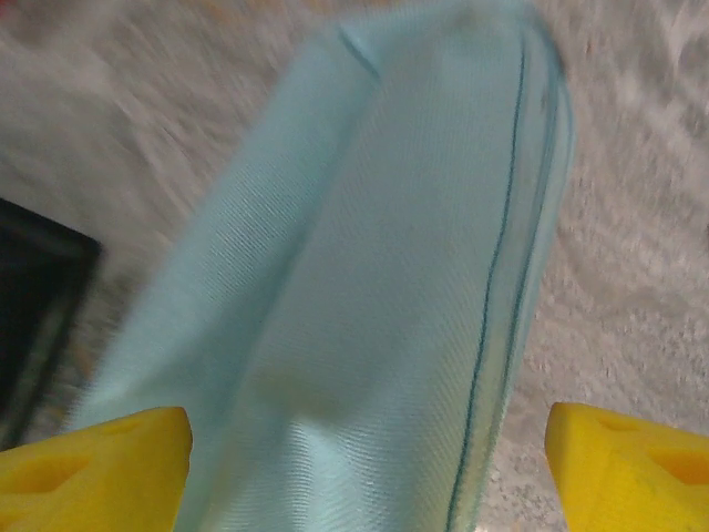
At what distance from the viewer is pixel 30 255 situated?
0.101 metres

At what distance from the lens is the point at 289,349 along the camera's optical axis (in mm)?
114

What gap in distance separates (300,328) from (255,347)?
0.56 inches

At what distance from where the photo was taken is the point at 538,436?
0.461 ft

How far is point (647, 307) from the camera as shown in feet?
0.449

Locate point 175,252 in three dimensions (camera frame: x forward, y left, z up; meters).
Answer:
(0.120, 0.051, 0.004)

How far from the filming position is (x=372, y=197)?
0.386ft

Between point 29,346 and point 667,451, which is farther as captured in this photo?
point 29,346

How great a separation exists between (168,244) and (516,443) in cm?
12.4

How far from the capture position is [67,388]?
0.404 ft

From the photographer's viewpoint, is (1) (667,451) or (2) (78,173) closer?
(1) (667,451)

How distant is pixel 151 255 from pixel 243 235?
0.087 feet

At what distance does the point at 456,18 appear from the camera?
117 millimetres

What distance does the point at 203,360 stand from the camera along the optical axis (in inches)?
4.68

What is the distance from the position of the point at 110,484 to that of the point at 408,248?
0.082 m

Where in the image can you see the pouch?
(377, 277)

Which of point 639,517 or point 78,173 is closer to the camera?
point 639,517

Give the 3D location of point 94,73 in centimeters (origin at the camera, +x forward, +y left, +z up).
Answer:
(11.1, 6.9, 5.0)
